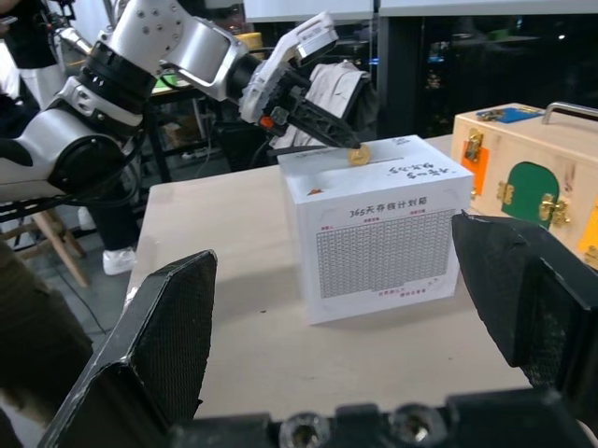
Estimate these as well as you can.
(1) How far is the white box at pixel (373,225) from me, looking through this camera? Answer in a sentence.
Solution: Judging by eye, the white box at pixel (373,225) is 33.5 cm from the camera.
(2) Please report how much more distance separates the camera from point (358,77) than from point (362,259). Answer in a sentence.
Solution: How much farther point (358,77) is than point (362,259) from the camera: 93.8 cm.
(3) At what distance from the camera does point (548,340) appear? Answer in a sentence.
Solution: Point (548,340) has a depth from the camera of 6.5 cm.
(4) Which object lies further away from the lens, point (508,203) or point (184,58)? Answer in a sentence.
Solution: Given point (508,203) and point (184,58), the farther one from the lens is point (508,203).
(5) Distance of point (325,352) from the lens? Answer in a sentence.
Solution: Point (325,352) has a depth from the camera of 36.0 cm.
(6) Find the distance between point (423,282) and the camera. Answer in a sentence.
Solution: In camera coordinates, point (423,282) has a depth of 36.9 cm.
